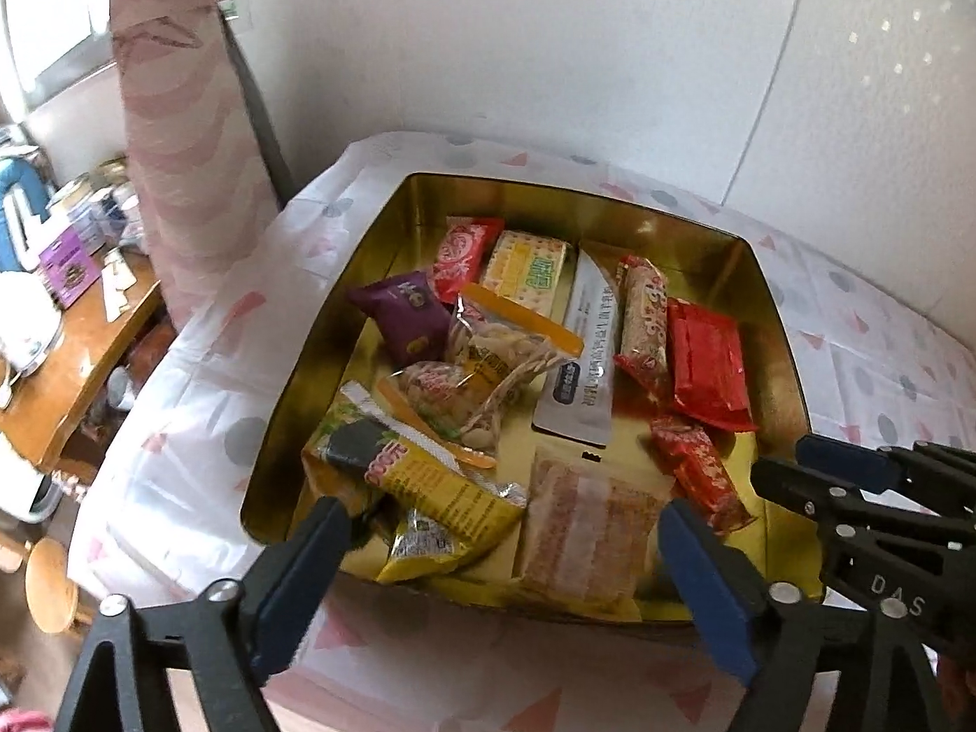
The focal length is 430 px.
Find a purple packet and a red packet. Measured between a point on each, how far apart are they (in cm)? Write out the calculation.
Purple packet: pixel (414, 324), depth ~ 24.7 cm
Red packet: pixel (706, 352), depth ~ 26.6 cm
Offset in the image plane ~ 18.9 cm
Depth offset = 26.6 - 24.7 = 1.9 cm
Distance = sqrt(offset in the image plane**2 + depth offset**2) = sqrt(18.9**2 + 1.9**2) = 19.0 cm
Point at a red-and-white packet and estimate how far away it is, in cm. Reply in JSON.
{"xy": [469, 238], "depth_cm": 30.7}
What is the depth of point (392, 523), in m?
0.200
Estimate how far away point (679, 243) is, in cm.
31.3
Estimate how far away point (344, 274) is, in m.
0.233
